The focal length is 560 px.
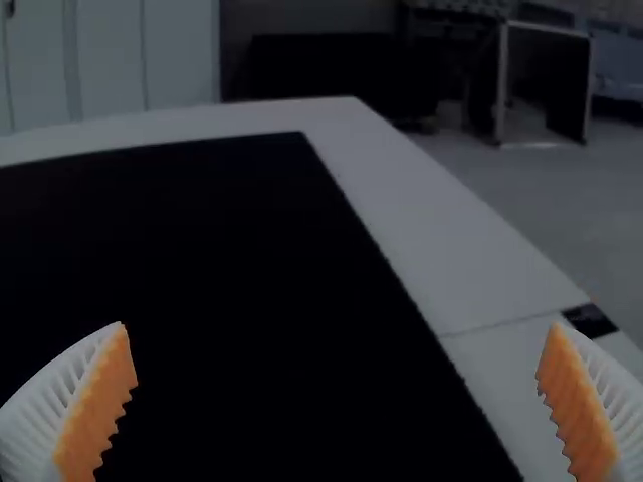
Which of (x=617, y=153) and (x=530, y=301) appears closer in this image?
(x=530, y=301)

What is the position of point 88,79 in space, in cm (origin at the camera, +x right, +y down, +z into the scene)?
(-152.1, -108.8, 305.8)

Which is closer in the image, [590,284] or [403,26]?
[590,284]

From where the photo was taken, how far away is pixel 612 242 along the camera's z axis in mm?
2326

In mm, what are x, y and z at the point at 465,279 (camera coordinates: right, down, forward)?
(132, 27, 525)

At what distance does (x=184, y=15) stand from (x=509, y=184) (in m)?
2.16

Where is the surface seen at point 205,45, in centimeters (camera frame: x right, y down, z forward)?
(-76.4, -127.3, 315.4)

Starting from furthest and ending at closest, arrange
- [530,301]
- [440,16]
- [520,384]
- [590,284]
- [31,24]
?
[440,16], [31,24], [590,284], [530,301], [520,384]

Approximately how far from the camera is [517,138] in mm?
3557

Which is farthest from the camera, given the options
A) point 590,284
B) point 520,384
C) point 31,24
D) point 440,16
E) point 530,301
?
point 440,16

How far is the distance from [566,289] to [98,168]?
2.092ft

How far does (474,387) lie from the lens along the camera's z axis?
0.39m

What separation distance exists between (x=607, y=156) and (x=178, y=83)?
2.99 meters

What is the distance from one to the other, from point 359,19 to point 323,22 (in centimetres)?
27.3

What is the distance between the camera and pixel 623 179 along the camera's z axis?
310.1 cm

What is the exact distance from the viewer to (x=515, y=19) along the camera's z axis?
3.76 m

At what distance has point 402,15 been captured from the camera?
12.095 ft

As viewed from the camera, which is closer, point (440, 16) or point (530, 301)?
point (530, 301)

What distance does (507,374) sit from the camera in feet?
1.32

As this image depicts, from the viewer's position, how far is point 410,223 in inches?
24.72

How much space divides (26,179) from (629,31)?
16.256ft

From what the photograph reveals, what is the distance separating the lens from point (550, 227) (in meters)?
2.43

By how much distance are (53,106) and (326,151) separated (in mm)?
2964
